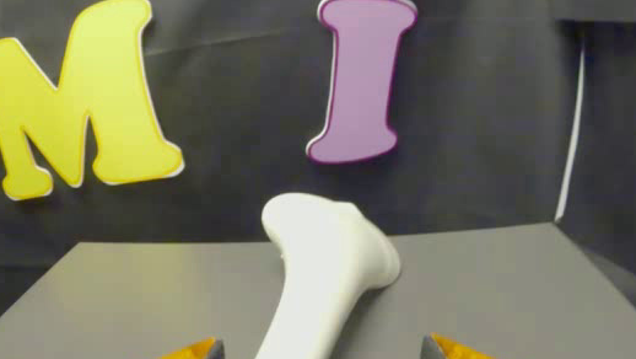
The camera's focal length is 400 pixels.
[request] how far is the spot at (x=457, y=235) from the spot at (x=237, y=153) in real life
Answer in mm. Reply in plain English.
[reply] Going straight from the spot at (x=237, y=153) to the spot at (x=457, y=235) covers 339 mm.
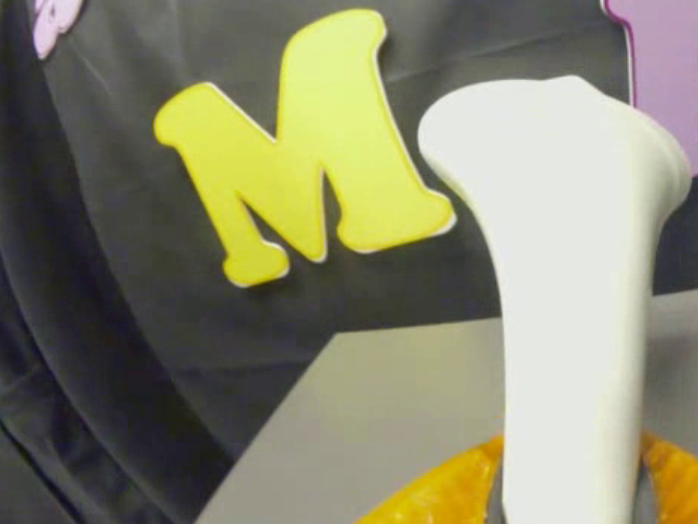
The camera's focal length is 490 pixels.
[request] how far is the spot at (x=197, y=347) from the spot at (x=488, y=410) in real life
Answer in mm. Reply in plain English.
[reply] Going straight from the spot at (x=488, y=410) to the spot at (x=197, y=347) covers 618 mm.
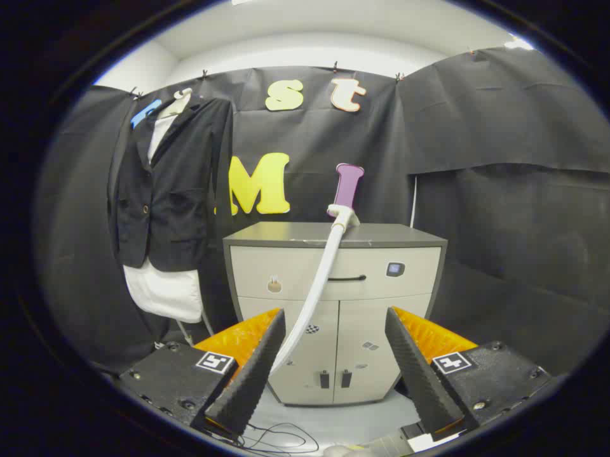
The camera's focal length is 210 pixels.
[request] how far is the spot at (x=368, y=331) from the spot at (x=318, y=329) in real life
Answer in mm. Reply in plain English.
[reply] Going straight from the spot at (x=318, y=329) to the spot at (x=368, y=331) covers 128 mm.
